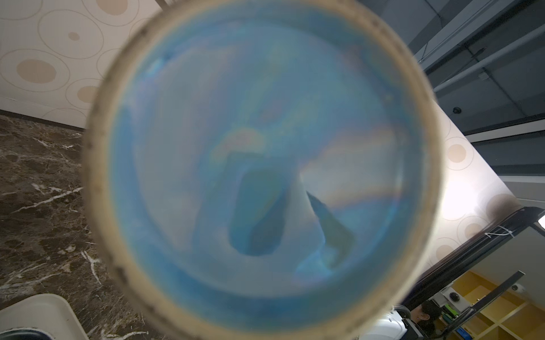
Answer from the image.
Q: How far into the scene is the point at (61,276), counting from the camera?
A: 12.5 inches
Q: Along the viewing direction, how far away is the point at (467,178)?
A: 24.5 inches
Q: What's the z-distance of the point at (486,103) from the camera?
A: 92.9 inches
Q: So how far is the point at (473,162) from the point at (56,39)?
A: 45.5 inches
